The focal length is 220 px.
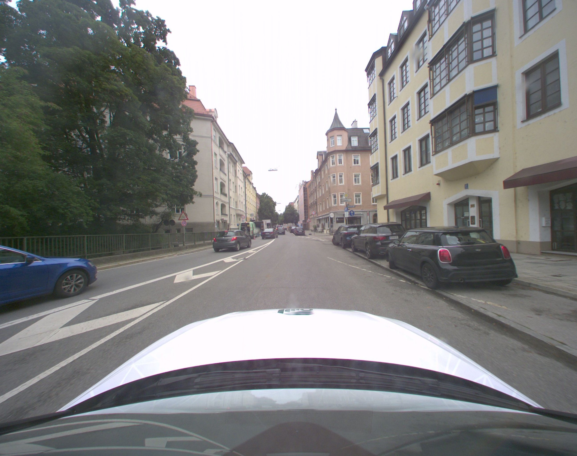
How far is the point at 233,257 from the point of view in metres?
11.5

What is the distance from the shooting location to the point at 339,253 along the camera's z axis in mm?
12140

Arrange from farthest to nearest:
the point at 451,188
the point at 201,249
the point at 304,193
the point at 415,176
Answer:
1. the point at 304,193
2. the point at 201,249
3. the point at 415,176
4. the point at 451,188

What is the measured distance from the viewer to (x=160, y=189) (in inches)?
636

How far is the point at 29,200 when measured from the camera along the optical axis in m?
11.8

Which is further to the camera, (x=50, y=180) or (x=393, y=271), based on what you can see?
(x=50, y=180)

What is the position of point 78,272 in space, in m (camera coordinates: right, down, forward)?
(-5.25, 1.10, 5.30)

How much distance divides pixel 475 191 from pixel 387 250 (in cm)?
630

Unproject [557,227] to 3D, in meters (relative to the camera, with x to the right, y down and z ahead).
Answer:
(9.69, 0.02, 7.90)

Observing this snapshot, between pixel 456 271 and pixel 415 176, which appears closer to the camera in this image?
pixel 456 271

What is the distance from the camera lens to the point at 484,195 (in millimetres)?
9936

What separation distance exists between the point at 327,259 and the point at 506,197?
7844 millimetres

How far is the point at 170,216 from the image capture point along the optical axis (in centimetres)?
2235

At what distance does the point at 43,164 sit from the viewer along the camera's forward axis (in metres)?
8.86

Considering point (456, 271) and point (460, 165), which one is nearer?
point (456, 271)

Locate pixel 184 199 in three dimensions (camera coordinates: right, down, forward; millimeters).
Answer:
(-9892, -2441, 19740)

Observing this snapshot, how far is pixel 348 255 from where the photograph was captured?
11435 mm

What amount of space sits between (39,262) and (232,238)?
32.1 feet

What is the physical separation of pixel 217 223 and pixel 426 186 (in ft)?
97.0

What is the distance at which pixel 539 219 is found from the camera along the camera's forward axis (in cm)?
795

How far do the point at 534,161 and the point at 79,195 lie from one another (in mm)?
23012

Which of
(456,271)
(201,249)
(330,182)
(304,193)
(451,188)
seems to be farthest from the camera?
(304,193)

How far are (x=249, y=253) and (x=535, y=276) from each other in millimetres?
11773
